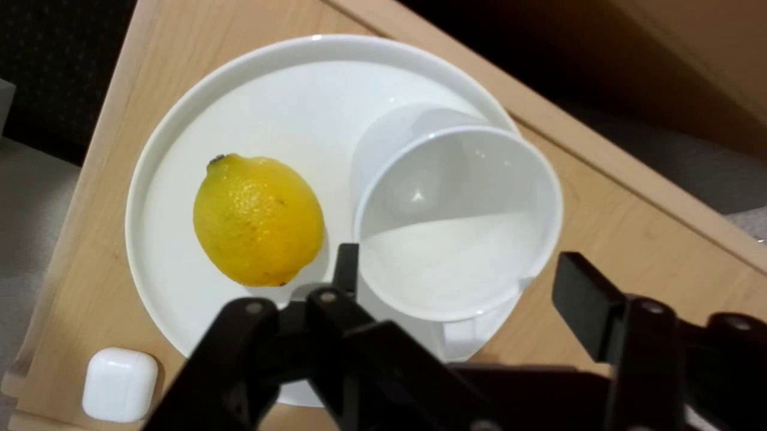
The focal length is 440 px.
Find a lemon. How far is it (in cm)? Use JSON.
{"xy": [257, 222], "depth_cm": 21.7}
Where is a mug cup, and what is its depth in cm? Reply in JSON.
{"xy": [419, 173], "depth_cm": 26.0}
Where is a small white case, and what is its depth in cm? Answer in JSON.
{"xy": [119, 384], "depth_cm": 30.9}
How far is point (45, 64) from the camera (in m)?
0.870
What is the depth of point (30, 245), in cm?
65.1
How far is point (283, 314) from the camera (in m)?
0.118
